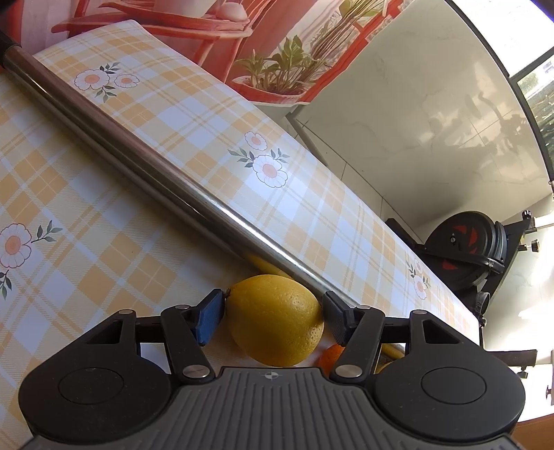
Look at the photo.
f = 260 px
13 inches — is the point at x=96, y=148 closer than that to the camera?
yes
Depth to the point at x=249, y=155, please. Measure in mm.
It's about 248 millimetres away.
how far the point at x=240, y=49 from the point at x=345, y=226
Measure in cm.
56.6 centimetres
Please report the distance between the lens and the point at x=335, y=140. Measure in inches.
I'd say 48.7 inches.
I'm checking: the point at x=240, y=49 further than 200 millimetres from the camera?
yes
